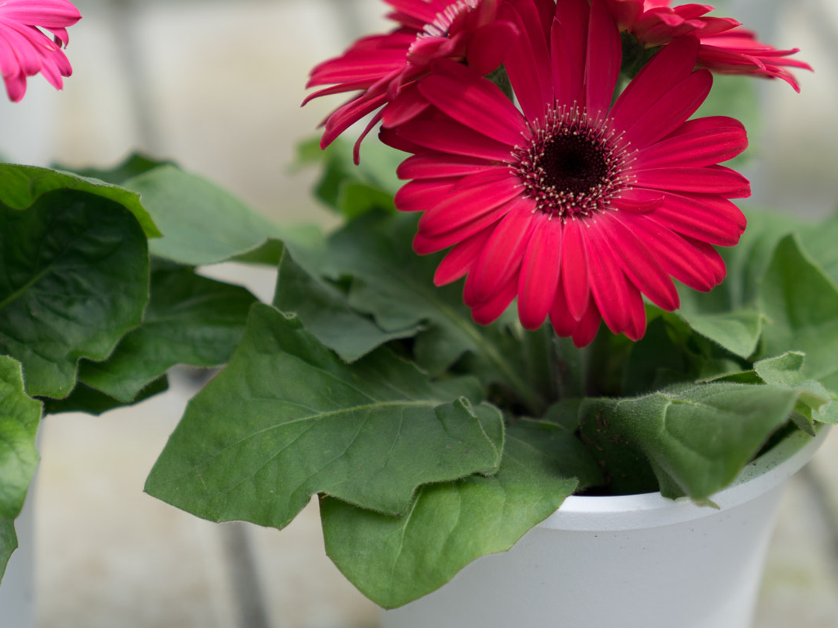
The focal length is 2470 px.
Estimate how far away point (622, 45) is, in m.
0.688
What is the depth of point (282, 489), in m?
0.684
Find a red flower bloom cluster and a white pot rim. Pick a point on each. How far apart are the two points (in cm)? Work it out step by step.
Red flower bloom cluster: pixel (566, 127), depth ≈ 68.1 cm
White pot rim: pixel (685, 507), depth ≈ 69.2 cm
Gap across the image ≈ 11.2 cm
Depth gap = 69.2 − 68.1 = 1.1 cm
Straight-line distance = √(gap across the image² + depth gap²) = √(11.2² + 1.1²) = 11.3 cm
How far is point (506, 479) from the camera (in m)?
0.690
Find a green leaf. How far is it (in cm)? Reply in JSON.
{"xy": [317, 433], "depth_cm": 69.8}
